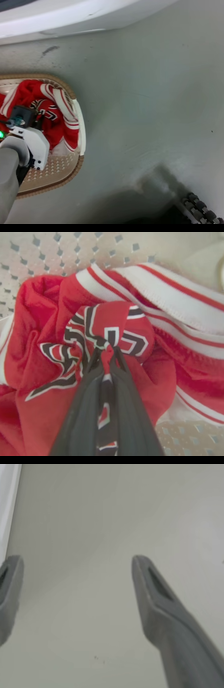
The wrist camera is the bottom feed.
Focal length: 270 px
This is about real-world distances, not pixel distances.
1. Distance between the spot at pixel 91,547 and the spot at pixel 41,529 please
11.4 cm
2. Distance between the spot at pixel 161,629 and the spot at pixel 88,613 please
39.4 cm
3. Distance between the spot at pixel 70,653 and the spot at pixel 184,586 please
24.9 cm
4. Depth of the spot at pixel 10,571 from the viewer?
9.5 cm
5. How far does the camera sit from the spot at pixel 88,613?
47.6 cm
